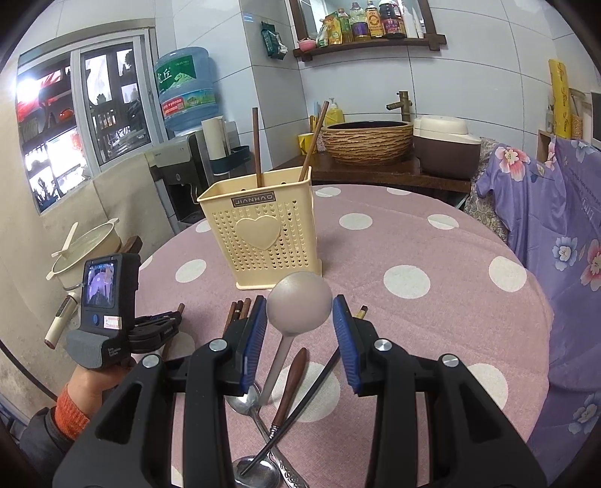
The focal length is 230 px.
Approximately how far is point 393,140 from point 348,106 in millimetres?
492

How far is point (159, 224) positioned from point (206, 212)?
956mm

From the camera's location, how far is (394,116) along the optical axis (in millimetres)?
948

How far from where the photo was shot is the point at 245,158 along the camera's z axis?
36.50 inches

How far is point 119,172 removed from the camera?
2.562 feet

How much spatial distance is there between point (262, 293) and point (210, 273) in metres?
0.127

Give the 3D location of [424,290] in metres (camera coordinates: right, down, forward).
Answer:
(0.171, 0.065, 0.279)

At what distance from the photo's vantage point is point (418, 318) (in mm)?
245

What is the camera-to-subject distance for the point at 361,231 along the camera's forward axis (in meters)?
0.431

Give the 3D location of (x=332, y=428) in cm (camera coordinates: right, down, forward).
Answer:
(3.0, 17.0, 15.9)

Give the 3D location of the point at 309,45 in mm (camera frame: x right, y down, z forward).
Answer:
(47, -975, 826)

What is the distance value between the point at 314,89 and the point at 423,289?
1.186 metres

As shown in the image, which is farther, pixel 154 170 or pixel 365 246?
pixel 154 170

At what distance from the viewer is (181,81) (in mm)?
680

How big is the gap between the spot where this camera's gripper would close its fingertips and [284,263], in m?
0.187

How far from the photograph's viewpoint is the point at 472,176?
0.559 metres

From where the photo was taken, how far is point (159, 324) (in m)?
0.206

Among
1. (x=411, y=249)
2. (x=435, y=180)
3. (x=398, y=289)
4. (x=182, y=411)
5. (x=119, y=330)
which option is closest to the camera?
(x=119, y=330)

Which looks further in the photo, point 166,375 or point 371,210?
point 371,210

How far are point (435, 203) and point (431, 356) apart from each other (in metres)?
0.397

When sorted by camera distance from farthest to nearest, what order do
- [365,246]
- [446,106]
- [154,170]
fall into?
1. [154,170]
2. [446,106]
3. [365,246]

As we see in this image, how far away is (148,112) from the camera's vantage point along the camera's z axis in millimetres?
849

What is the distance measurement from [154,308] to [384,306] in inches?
14.46

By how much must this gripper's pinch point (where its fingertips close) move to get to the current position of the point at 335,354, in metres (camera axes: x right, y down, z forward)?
(0.038, 0.083, 0.096)

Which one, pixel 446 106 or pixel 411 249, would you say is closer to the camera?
pixel 411 249

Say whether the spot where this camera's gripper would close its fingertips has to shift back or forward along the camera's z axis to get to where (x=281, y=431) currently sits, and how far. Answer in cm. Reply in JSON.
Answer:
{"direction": "forward", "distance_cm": 2.9}

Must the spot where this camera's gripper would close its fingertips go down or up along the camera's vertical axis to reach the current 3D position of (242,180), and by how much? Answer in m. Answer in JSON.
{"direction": "up", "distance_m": 0.127}
